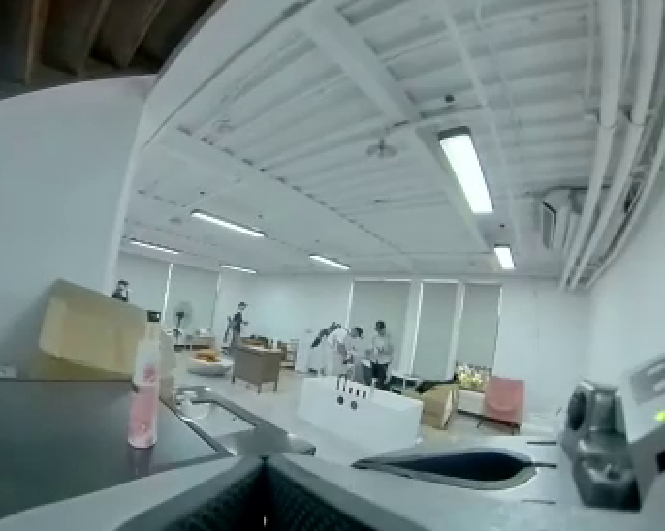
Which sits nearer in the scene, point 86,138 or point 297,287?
point 86,138

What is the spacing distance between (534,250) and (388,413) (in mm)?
3235

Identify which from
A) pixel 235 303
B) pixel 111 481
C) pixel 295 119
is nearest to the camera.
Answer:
pixel 111 481

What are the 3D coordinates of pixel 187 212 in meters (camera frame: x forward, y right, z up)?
(3.836, -2.020, 0.816)

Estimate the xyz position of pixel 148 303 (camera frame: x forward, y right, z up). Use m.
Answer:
(4.411, -3.180, -0.596)

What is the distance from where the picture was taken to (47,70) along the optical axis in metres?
0.956

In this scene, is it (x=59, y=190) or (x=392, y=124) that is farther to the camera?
(x=392, y=124)

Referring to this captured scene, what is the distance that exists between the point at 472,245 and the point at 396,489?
493.3 cm

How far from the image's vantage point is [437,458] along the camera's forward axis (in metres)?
0.148

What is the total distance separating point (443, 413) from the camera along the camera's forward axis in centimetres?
405.9

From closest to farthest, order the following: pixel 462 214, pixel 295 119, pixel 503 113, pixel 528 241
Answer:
pixel 503 113 < pixel 295 119 < pixel 462 214 < pixel 528 241

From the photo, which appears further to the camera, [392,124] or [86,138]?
[392,124]

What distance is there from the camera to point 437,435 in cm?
378.4

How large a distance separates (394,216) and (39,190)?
3659 mm

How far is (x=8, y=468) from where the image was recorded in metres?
0.172

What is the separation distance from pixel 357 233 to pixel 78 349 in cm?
415.5

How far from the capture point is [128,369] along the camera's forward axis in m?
0.848

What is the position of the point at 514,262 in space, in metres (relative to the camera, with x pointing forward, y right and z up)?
(4.533, 2.898, 0.110)

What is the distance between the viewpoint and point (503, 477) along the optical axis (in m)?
0.122

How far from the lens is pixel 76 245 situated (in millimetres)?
1209

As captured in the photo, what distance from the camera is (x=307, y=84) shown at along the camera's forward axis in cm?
186.5

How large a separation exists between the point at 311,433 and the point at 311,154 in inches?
123.09

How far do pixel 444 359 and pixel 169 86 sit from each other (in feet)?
18.684
